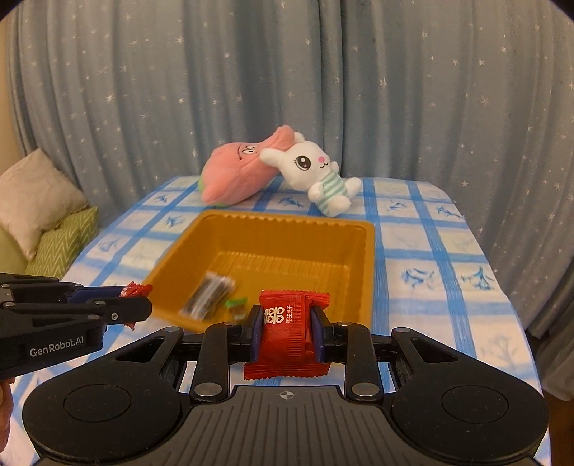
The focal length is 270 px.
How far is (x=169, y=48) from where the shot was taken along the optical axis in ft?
1.848

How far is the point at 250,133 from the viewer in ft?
2.474

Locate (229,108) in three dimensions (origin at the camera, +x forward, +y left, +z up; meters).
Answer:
(0.690, 0.167, 0.403)

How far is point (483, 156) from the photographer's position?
0.577 meters

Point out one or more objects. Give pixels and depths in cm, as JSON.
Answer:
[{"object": "larger red snack packet", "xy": [287, 330], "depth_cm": 12.3}]

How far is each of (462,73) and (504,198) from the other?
0.438m

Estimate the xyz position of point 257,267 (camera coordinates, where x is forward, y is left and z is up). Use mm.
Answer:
(404, 46, -29)

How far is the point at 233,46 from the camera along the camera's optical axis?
56.5cm

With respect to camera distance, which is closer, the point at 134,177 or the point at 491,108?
the point at 491,108

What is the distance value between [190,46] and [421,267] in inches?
31.61

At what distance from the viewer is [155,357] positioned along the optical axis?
67 millimetres

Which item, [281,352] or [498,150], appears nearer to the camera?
[281,352]

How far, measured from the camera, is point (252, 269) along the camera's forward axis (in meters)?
0.404

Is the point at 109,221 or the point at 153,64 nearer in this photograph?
the point at 153,64

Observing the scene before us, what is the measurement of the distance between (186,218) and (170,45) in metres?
0.538

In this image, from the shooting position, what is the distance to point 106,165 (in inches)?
35.45

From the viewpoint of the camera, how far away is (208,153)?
0.779 metres

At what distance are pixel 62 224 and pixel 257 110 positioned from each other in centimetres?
89.0
